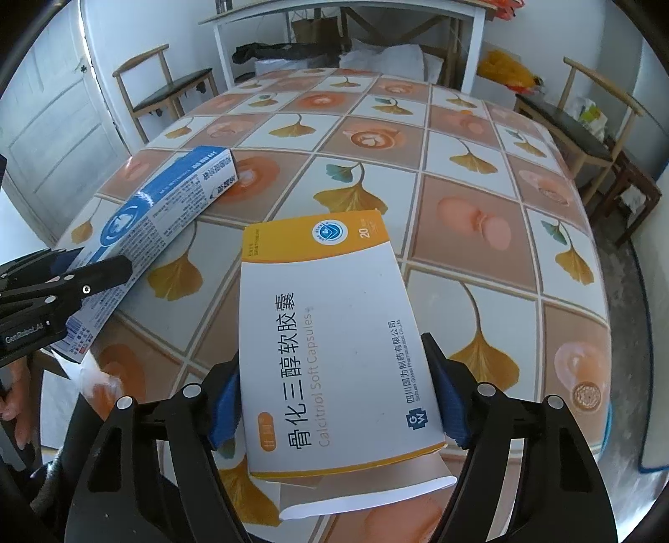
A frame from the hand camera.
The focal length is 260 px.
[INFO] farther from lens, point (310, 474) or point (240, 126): point (240, 126)
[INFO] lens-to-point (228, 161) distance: 7 inches
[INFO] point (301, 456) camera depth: 3 inches
